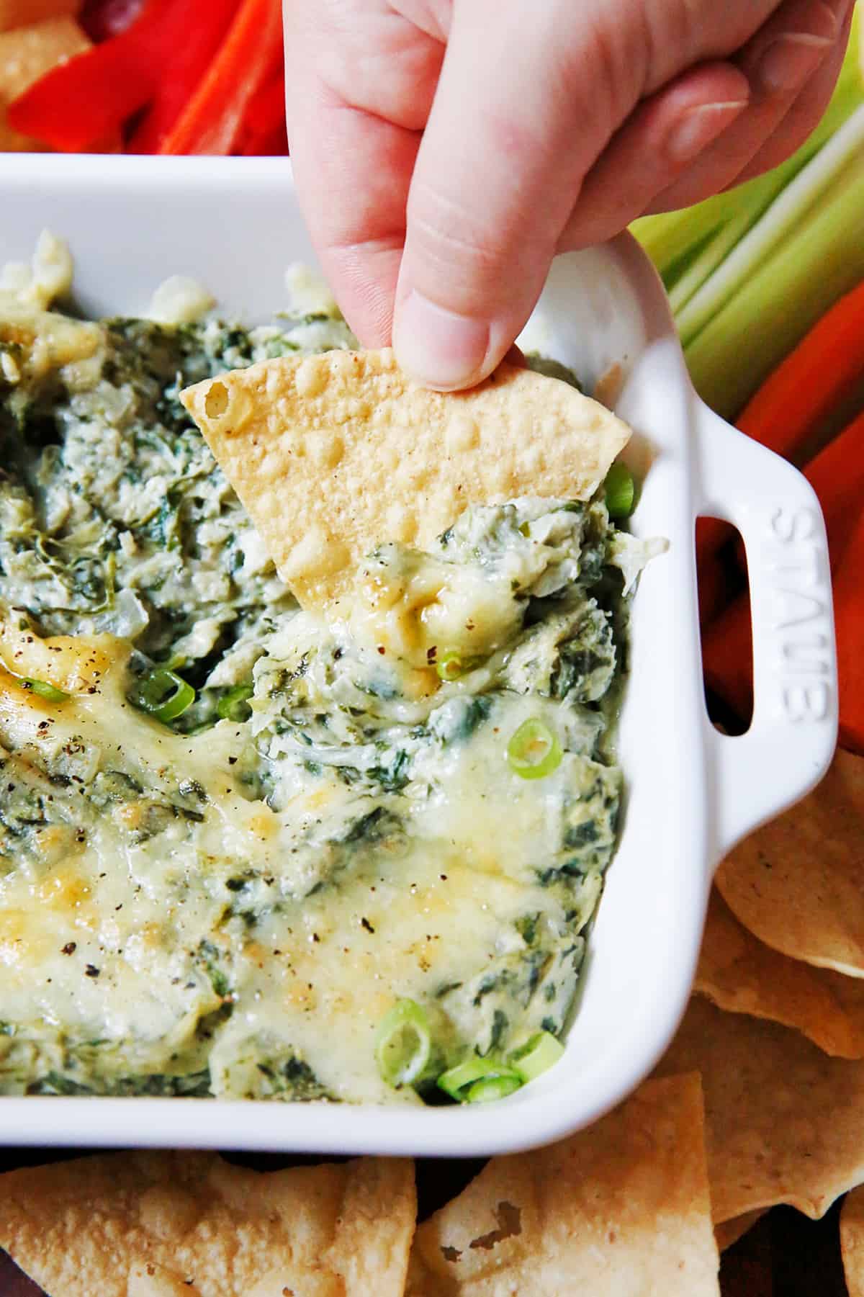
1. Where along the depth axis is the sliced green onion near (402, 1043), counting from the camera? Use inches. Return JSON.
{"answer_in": 11.8}
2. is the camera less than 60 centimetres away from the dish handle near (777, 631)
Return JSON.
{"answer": true}
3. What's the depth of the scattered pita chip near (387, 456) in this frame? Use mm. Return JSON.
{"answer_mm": 337}
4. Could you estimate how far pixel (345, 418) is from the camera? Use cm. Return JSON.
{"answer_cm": 33.7}
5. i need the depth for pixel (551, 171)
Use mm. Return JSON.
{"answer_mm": 294}
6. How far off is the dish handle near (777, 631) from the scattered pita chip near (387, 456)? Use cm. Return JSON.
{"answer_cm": 7.3}
